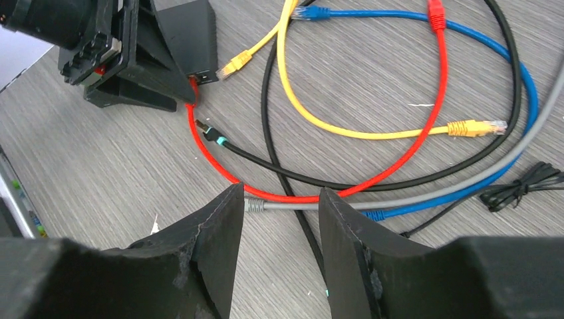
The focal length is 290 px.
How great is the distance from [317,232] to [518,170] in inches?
7.05

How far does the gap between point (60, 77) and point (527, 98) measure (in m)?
0.539

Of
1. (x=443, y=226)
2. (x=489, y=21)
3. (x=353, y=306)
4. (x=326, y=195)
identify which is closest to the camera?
(x=353, y=306)

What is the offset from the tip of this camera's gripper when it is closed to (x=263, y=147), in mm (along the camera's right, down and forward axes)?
(-17, -30, 146)

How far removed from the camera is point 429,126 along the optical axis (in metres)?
0.257

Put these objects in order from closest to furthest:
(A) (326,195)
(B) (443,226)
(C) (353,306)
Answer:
(C) (353,306) < (A) (326,195) < (B) (443,226)

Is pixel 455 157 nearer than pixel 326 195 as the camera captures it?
No

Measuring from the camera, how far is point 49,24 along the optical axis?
205 mm

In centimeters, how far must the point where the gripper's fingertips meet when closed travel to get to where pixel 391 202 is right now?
13.6

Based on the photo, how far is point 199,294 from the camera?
0.074 meters

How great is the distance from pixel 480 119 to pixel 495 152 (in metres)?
0.032

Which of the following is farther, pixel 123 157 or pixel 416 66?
pixel 123 157

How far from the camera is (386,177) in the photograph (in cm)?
26.3

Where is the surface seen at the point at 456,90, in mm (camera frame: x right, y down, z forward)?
(165, -67, 272)

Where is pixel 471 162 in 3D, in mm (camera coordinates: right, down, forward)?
(162, 2, 247)

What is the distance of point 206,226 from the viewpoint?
91 millimetres

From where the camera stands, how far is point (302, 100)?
0.302 metres

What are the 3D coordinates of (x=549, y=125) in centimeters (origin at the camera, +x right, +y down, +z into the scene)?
(23.0, -3.0, 24.7)

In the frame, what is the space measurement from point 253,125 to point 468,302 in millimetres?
282

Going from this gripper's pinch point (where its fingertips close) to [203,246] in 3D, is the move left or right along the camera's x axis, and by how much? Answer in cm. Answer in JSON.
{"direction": "left", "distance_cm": 1.9}

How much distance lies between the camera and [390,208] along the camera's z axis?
0.816 ft

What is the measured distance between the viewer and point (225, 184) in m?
0.292

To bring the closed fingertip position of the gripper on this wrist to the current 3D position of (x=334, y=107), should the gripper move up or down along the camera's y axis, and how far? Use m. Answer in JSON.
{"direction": "up", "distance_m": 0.071}

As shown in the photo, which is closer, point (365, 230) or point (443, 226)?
point (365, 230)

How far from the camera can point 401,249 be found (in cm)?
6.9

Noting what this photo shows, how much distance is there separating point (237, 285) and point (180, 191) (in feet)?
0.367

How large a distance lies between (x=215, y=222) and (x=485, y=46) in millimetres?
315
